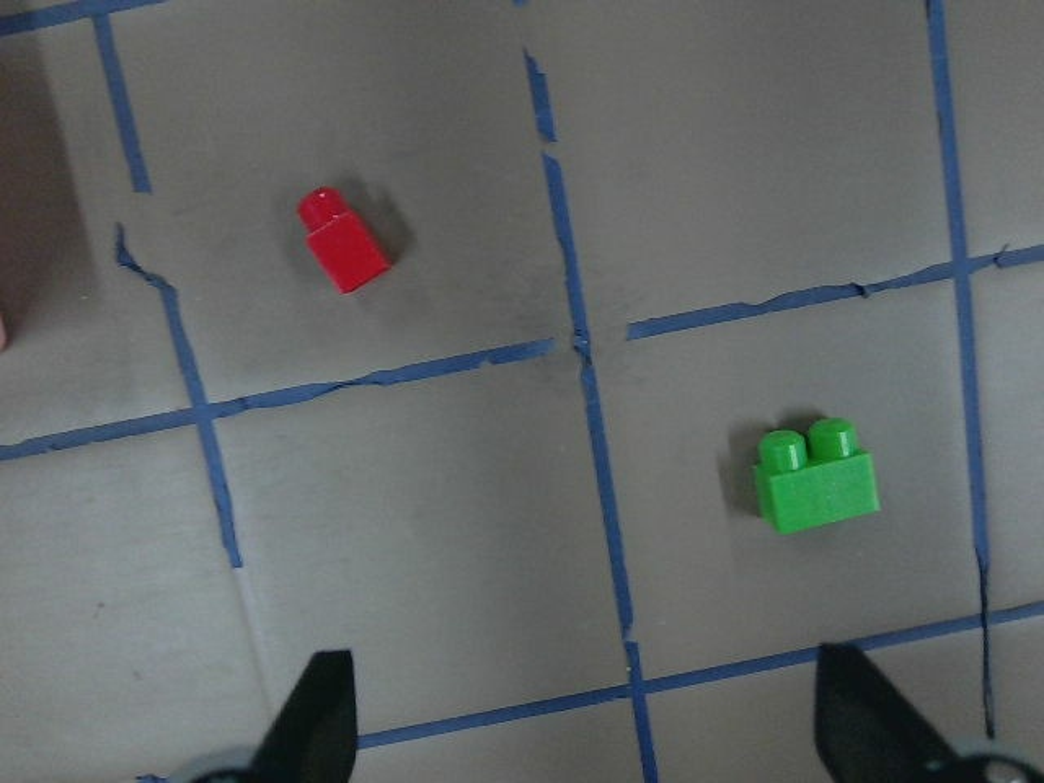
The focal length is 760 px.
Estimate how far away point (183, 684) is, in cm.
49.7
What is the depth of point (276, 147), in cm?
44.0
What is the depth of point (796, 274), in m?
0.465
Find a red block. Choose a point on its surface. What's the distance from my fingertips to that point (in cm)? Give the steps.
Where the fingertips would meet: at (581, 664), depth ~ 16.0 cm
Red block: at (343, 243), depth ~ 42.1 cm
Ahead = object depth - fingertip depth = 42.1 - 16.0 = 26.1 cm
Right of the fingertips ~ -11.3 cm
Down from the fingertips ~ -14.0 cm
Total distance = sqrt(ahead**2 + right**2 + down**2) = sqrt(26.1**2 + (-11.3)**2 + (-14.0)**2) = 31.7 cm
